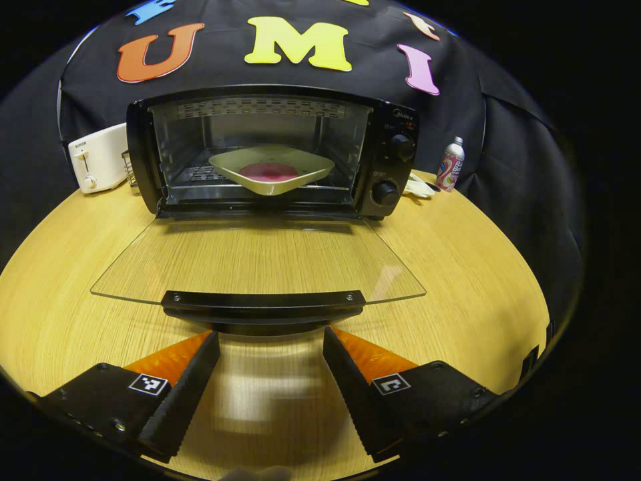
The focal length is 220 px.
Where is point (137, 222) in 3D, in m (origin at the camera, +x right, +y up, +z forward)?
(-0.246, 0.032, 0.211)

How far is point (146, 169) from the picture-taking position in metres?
0.16

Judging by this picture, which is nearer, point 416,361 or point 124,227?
point 416,361

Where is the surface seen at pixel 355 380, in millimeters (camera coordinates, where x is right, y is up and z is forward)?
(22, -76, 82)

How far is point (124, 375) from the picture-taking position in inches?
1.70

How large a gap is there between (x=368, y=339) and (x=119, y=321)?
0.711 ft

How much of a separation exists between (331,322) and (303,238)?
12.6cm

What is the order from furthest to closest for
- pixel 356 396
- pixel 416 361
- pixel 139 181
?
pixel 139 181, pixel 416 361, pixel 356 396

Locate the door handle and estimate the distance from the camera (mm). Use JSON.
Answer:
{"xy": [263, 300], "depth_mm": 123}

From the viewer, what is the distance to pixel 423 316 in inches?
7.13

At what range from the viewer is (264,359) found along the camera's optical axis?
5.07 inches

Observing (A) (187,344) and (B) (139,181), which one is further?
(B) (139,181)

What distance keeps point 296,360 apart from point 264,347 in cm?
2.7

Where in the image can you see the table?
[51,294]

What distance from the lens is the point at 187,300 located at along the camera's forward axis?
109 millimetres

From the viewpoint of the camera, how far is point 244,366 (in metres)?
0.12

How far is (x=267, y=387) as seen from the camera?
0.366 ft

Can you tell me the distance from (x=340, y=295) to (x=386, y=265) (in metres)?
0.11

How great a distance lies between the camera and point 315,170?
0.26m

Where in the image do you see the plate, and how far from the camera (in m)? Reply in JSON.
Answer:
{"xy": [271, 175], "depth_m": 0.233}
